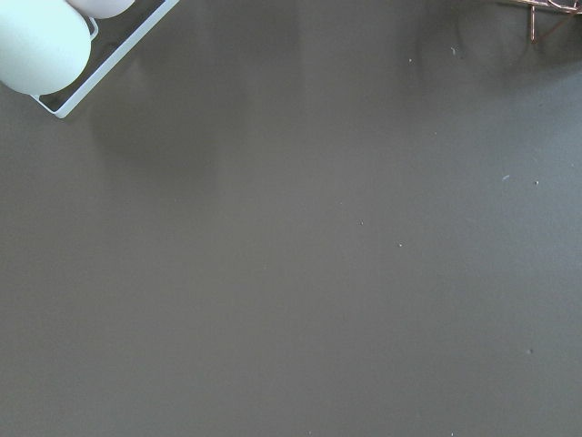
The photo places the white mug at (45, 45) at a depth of 28 cm.
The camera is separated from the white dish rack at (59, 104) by 38 cm.
